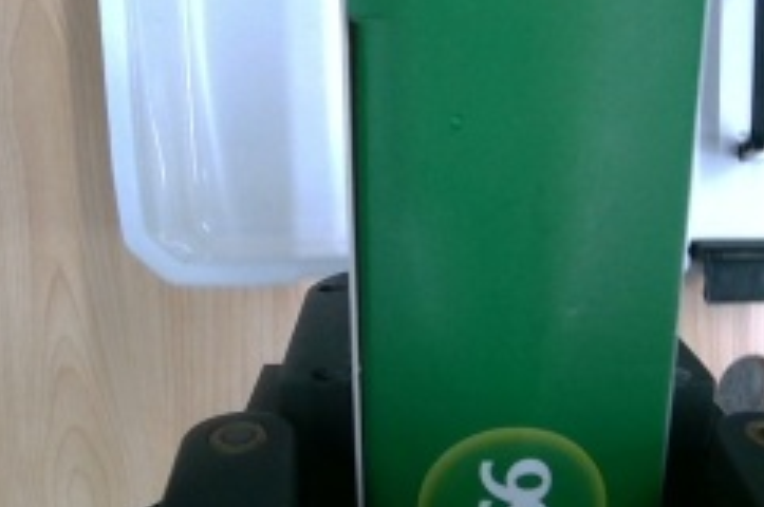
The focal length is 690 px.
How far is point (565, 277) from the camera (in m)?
0.065
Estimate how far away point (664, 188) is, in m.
0.063
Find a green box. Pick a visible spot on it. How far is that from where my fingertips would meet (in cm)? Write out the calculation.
Where the fingertips would meet: at (465, 331), depth ≈ 11.2 cm
Green box: at (527, 39), depth ≈ 5.9 cm
Ahead = object depth − fingertip depth = 5.9 − 11.2 = -5.3 cm
Right of the fingertips ≈ 0.1 cm
Down from the fingertips ≈ -2.8 cm
Distance = √(ahead² + right² + down²) = √((-5.3)² + 0.1² + (-2.8)²) = 6.0 cm
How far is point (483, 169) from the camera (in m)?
0.062
